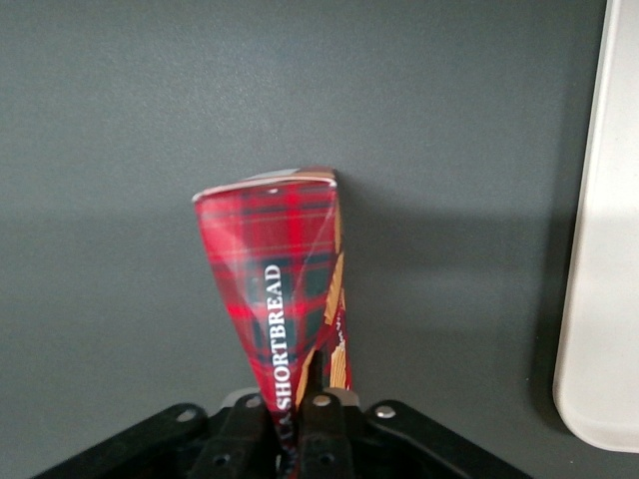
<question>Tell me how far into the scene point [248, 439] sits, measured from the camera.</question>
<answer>The camera is 9.3 centimetres from point [248, 439].</answer>
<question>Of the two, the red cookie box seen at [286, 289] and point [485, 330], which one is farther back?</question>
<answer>It would be point [485, 330].</answer>
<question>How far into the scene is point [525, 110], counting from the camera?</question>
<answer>That's 18.6 centimetres.</answer>
